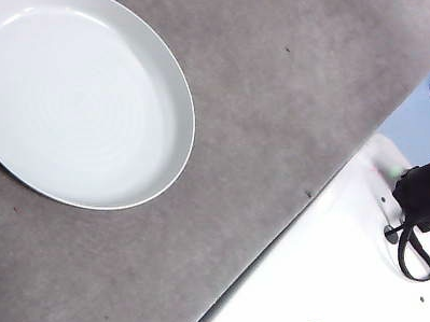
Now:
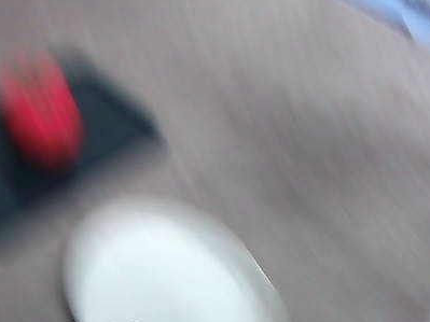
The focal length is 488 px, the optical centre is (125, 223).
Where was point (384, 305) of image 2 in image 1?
[304, 169]
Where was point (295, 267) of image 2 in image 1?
[232, 114]
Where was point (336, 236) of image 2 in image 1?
[279, 89]
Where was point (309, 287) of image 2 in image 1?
[241, 137]
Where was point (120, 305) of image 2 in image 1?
[34, 118]
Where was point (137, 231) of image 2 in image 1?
[67, 32]
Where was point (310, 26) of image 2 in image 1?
out of view
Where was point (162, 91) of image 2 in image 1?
out of view
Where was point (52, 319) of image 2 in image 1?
out of view
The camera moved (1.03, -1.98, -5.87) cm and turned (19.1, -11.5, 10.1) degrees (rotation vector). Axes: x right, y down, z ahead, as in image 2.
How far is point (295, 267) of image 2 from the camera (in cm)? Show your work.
In image 1: (232, 114)
Lens distortion: small
Without the rotation = (232, 114) rotated by (-19.1, 11.5, -10.1) degrees = (329, 250)
Shift in x = 329 - 295 = 34 px
Pixels from centre = 329 - 125 = 204 px
Depth = (focal length · move right - pixels from centre · move ahead) / shift = (488 · 1.03 - 204 · (-5.87)) / 34 = (502.64 - (-1197.48)) / 34 = 1700.12 / 34 = 50.0 cm
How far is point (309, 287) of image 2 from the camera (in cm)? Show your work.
In image 1: (241, 137)
Lens distortion: small
Without the rotation = (241, 137) rotated by (-19.1, 11.5, -10.1) degrees = (346, 271)
Shift in x = 346 - 309 = 37 px
Pixels from centre = 346 - 125 = 221 px
Depth = (focal length · move right - pixels from centre · move ahead) / shift = (488 · 1.03 - 221 · (-5.87)) / 37 = (502.64 - (-1297.27)) / 37 = 1799.91 / 37 = 48.6 cm
